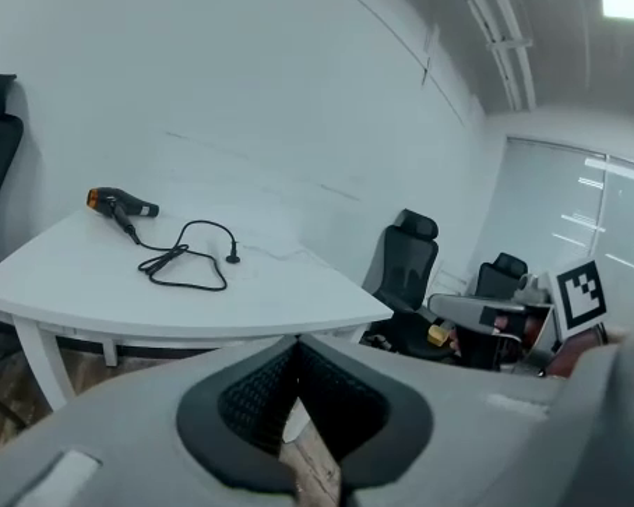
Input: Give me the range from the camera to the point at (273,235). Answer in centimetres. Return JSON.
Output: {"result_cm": 99.3}
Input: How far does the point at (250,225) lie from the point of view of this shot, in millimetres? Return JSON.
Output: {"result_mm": 909}
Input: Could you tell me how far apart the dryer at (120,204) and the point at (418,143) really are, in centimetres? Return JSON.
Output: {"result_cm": 173.5}
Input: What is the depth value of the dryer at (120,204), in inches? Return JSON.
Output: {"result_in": 18.8}
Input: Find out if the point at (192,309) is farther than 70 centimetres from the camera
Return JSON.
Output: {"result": false}
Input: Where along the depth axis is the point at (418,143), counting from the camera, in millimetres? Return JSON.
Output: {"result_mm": 1347}
